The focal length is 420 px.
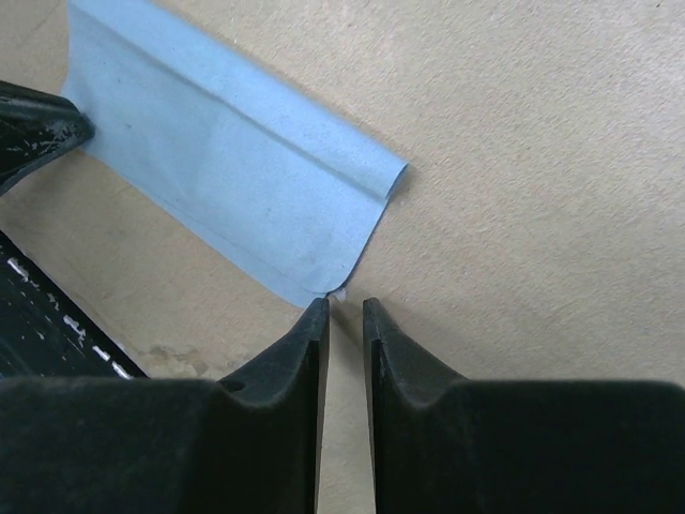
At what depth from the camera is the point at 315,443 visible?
0.10 m

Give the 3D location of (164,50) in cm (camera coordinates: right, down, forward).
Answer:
(-6.7, -7.6, 15.0)

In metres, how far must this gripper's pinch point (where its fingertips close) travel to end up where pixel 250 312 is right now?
0.04

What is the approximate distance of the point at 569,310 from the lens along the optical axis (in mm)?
134

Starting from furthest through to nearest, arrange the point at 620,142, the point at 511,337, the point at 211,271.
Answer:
the point at 211,271 → the point at 511,337 → the point at 620,142

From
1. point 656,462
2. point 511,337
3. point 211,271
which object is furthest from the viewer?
point 211,271

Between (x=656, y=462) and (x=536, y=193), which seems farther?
(x=536, y=193)

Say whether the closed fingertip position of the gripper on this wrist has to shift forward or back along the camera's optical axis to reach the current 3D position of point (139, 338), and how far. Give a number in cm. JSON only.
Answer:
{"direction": "forward", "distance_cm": 3.8}

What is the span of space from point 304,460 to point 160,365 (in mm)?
135

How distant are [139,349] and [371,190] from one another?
13.1 cm

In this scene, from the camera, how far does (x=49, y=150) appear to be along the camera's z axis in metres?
0.15

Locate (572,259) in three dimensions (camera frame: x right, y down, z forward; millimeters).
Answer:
(70, -1, 130)

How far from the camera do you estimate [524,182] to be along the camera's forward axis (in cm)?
12.9

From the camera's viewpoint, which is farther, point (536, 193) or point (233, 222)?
point (233, 222)

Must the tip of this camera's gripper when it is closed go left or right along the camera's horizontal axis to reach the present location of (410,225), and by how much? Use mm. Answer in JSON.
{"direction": "right", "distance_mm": 22}

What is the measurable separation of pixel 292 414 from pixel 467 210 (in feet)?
0.31

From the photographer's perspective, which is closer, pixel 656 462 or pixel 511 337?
pixel 656 462

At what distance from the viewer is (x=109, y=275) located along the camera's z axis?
0.605 ft

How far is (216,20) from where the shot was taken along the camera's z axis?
0.476ft

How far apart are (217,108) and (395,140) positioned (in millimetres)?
66

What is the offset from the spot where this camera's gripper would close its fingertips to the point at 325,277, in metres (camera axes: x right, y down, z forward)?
(-0.007, -0.010, 0.004)

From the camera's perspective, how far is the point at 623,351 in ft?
0.43

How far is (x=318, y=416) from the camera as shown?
10.6cm

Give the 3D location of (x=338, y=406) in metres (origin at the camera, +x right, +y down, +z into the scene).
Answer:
(-0.004, 0.057, 0.166)

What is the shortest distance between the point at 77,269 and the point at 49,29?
0.323ft

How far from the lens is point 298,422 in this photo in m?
0.07

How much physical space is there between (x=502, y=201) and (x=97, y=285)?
173 millimetres
